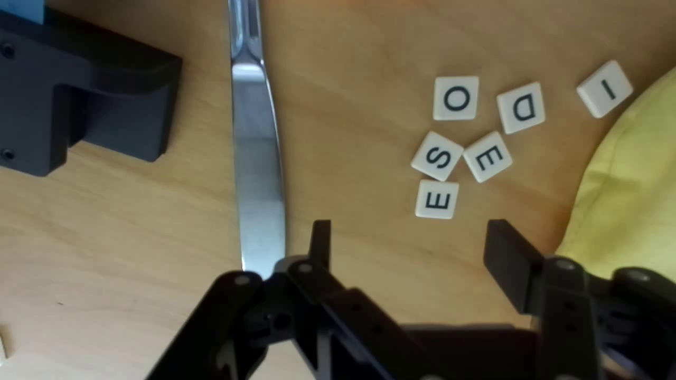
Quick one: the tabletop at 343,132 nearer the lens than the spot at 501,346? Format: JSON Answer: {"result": false}
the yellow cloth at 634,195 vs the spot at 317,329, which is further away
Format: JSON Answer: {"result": "yellow cloth at 634,195"}
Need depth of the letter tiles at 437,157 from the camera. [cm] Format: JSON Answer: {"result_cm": 18}
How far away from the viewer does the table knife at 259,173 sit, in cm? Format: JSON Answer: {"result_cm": 18}
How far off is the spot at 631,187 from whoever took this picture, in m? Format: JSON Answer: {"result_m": 0.17}
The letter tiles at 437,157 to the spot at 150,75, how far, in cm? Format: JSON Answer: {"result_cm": 12}
